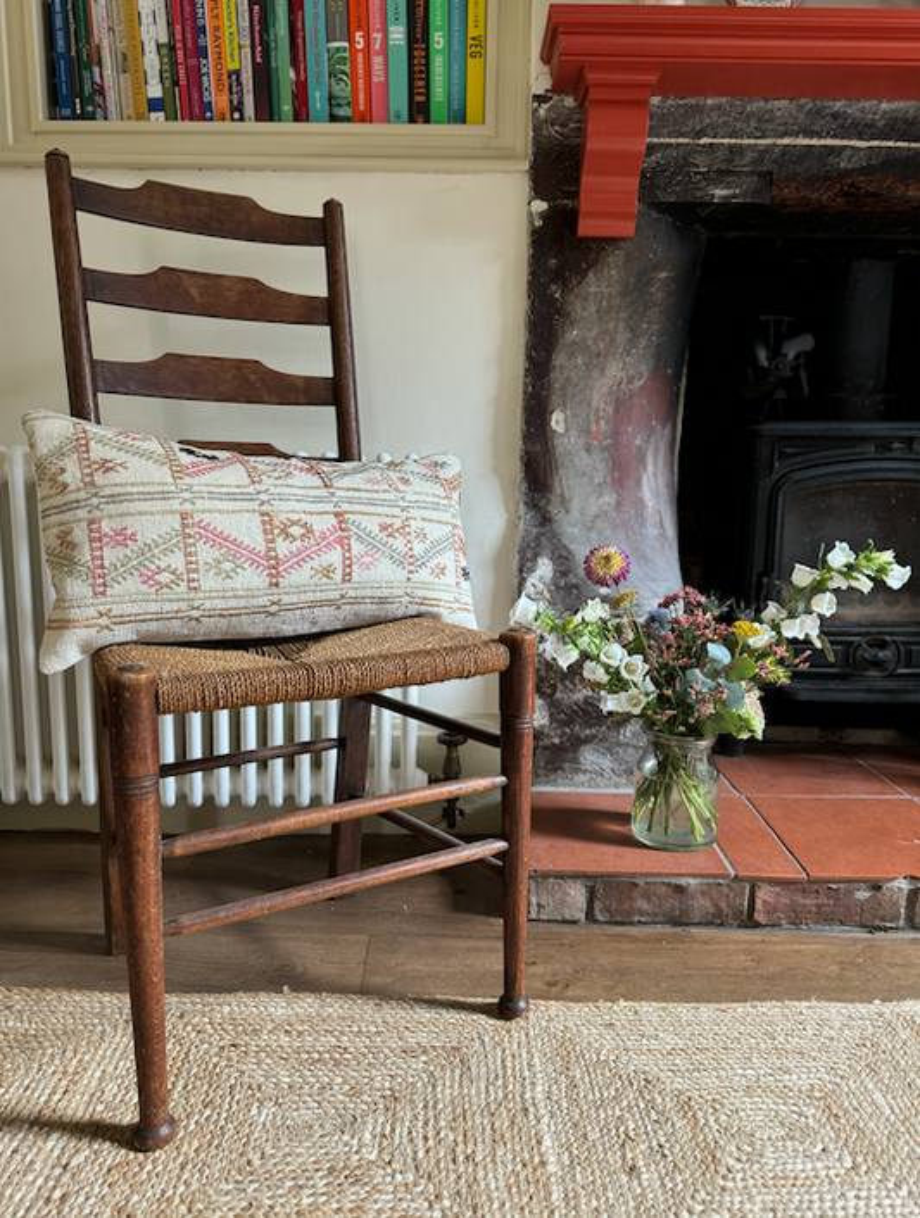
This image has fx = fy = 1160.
Estimate how far the spot at pixel (264, 383) lies from the woven rush seat at (309, 666) in the physical scene. I need it in cm. Roughly is fine. Say it as you would aloud.
fifty-three centimetres
camera distance: the woven rush seat at (309, 666) less than the glass vase at (675, 794)? Yes or no?
yes
which of the kilim cushion at (237, 542) and the turned wooden leg at (140, 889) does the camera see from farther away
the kilim cushion
How far is the kilim cushion at (237, 542) to the flower bouquet at (693, 673)? I need it in cm. Roughly is fine. Say it as you would aloud.
fifty-six centimetres
What depth would a depth sensor at the camera report for the wooden ladder-back chair at (254, 663)? I need it in cm. Roughly is fine. Say it as you would aloud.
one hundred fourteen centimetres
Let me know the depth of the flower bouquet at (693, 673). I need it in cm. Roughly is fine. Say it as you would aloud.
one hundred forty centimetres
Find the distance between the spot at pixel (877, 26) and the camera. I need it in cm. Roughly is fine. Say it as you would aloud.
one hundred thirty-eight centimetres
